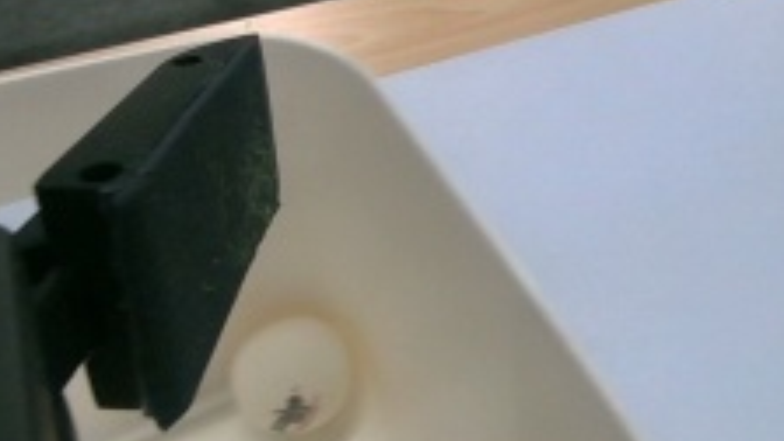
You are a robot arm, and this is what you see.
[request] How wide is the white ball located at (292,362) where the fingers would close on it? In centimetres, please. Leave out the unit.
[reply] 4.1
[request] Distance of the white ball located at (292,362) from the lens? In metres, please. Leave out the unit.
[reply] 0.271
